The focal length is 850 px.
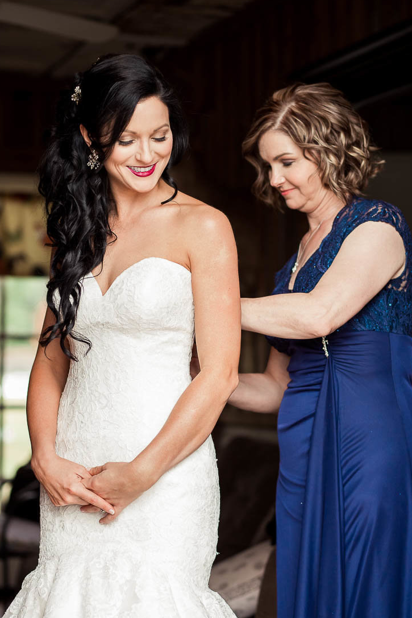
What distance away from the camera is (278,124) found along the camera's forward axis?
7.68ft

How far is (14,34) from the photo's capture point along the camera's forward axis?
18.7ft

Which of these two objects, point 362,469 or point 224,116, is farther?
point 224,116

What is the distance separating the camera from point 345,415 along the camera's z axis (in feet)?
7.07

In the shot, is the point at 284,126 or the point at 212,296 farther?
the point at 284,126

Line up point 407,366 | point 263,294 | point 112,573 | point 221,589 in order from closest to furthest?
point 112,573 < point 407,366 < point 221,589 < point 263,294

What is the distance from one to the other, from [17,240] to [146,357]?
17.6 ft

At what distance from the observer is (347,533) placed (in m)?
2.11

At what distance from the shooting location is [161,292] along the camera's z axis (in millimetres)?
1901

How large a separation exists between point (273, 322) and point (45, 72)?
5124 millimetres

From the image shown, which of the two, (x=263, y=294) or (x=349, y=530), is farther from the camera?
(x=263, y=294)

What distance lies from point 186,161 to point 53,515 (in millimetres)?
4404

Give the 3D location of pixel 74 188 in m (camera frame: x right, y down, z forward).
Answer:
(-0.32, -0.30, 2.10)

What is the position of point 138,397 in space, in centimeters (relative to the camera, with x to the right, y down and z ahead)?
(-15, 20, 194)

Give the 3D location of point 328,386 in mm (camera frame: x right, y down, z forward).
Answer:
(316, 200, 2197)

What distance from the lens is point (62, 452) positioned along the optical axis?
2.03 m

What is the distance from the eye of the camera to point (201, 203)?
79.9 inches

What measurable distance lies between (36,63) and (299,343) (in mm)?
4805

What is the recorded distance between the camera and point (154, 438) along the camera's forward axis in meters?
1.86

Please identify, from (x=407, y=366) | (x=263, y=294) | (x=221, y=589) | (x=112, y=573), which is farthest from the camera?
(x=263, y=294)

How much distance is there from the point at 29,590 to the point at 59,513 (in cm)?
19

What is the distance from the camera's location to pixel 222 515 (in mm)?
4266

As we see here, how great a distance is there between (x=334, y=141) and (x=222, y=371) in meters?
0.78
